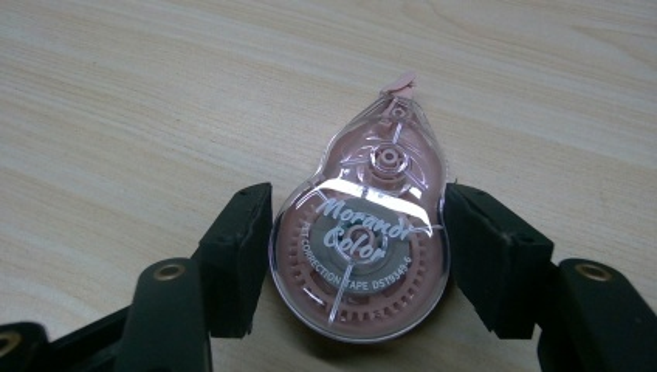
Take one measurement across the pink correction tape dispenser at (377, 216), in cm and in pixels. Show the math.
Real size ≈ 4.5 cm
Endpoints: (316, 170), (448, 269)
Apparent size = √((448 - 316)² + (269 - 170)²) = 165 px
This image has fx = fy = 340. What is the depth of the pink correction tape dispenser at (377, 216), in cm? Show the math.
Distance = focal length × real size / apparent size = 340 × 4.5 / 165 = 9.3 cm
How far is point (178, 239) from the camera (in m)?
0.11
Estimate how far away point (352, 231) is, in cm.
8.5
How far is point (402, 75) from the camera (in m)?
0.14
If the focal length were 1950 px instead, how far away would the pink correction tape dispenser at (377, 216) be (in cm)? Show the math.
Distance = focal length × real size / apparent size = 1950 × 4.5 / 165 = 53.2 cm
